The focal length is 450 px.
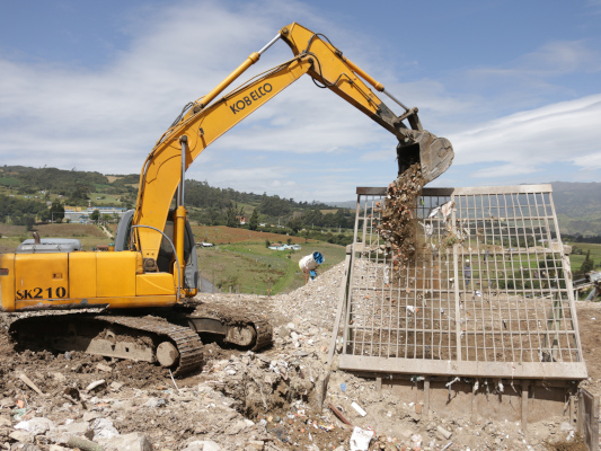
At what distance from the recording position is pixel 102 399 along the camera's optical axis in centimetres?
461

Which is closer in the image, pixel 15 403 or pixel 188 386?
pixel 15 403

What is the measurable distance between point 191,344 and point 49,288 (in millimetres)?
1999

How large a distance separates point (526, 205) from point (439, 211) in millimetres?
1221

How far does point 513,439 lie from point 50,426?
5.07 meters

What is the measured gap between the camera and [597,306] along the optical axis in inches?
407

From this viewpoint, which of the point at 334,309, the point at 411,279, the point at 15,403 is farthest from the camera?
the point at 334,309

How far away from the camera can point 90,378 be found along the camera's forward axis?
203 inches

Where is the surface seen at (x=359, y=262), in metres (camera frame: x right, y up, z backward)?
(0.91, -0.57, -6.96)

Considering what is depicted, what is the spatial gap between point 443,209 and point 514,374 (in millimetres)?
2334

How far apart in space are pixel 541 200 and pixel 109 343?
6278mm

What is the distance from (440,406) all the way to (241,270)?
22.6 m

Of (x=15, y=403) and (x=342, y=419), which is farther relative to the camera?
(x=342, y=419)

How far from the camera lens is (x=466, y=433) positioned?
5.50 meters

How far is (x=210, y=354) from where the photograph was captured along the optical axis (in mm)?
6291

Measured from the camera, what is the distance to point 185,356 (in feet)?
17.2

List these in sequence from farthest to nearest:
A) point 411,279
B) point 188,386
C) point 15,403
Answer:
point 411,279 → point 188,386 → point 15,403

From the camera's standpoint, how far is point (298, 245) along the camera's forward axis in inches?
1686

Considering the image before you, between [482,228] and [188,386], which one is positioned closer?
[188,386]

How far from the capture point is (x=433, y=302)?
6389 millimetres

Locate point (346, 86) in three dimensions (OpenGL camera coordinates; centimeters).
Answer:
(68, 206, -667)

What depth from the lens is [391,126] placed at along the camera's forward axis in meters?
6.58

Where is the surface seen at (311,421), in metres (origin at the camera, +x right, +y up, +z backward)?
(0.13, -2.32, -5.33)
